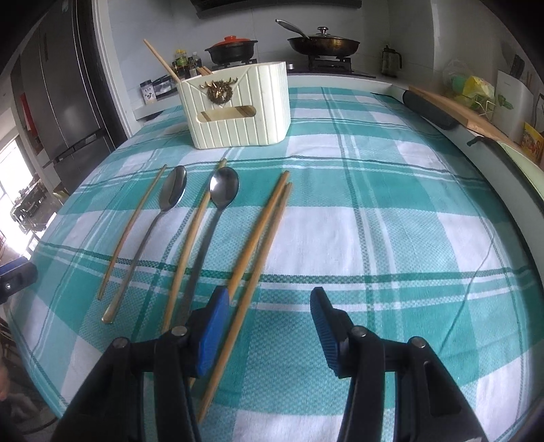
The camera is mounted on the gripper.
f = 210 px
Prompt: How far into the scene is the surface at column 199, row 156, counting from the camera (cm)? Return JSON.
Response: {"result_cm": 30.6}

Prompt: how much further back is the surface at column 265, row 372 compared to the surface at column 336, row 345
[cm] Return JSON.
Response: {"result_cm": 3.8}

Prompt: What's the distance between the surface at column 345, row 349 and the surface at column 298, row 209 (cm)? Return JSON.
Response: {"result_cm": 14.7}

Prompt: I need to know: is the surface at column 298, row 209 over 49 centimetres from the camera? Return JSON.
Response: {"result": false}

